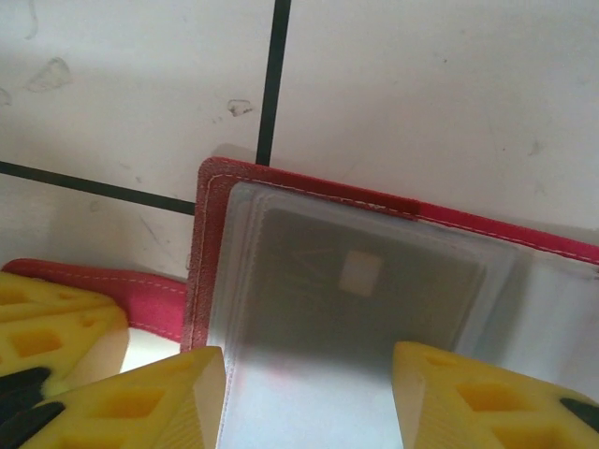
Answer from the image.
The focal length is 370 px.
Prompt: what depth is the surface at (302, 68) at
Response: Approximately 9.0 cm.

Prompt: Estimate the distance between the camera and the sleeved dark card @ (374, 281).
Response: Around 9.5 cm.

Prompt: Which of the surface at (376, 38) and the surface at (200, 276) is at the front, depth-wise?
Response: That would be the surface at (376, 38).

